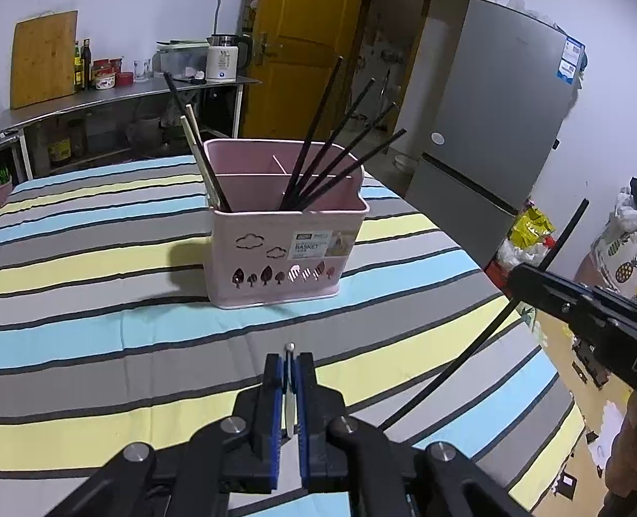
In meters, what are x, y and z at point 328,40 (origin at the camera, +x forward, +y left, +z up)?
(1.631, -0.102, 1.374)

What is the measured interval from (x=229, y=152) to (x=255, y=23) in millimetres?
1450

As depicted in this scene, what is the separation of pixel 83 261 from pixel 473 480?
0.393m

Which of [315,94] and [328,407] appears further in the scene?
[315,94]

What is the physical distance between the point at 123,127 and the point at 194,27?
68.8cm

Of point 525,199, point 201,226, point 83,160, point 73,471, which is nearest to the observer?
point 73,471

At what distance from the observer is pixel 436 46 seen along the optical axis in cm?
232.5

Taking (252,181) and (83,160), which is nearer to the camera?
(252,181)

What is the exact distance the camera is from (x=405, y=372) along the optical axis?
0.947 feet

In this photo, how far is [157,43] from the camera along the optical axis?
3.617 ft

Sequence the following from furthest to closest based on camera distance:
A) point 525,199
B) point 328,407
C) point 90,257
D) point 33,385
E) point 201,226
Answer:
point 525,199 > point 201,226 > point 90,257 > point 33,385 > point 328,407

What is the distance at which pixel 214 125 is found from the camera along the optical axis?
5.171ft

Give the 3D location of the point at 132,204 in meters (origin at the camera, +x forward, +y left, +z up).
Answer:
(0.394, 0.266, 0.083)

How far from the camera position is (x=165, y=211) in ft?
1.292

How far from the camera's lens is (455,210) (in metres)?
1.233

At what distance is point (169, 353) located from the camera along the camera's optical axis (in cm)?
24.3

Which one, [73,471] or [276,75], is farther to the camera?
[276,75]

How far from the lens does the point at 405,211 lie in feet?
1.754

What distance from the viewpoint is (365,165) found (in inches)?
105.69

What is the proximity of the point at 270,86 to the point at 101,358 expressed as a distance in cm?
168.9

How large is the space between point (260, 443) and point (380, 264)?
35.2 cm

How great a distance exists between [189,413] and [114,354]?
0.089m

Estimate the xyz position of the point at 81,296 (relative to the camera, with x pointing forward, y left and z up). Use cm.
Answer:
(25.5, 24.3, -3.6)
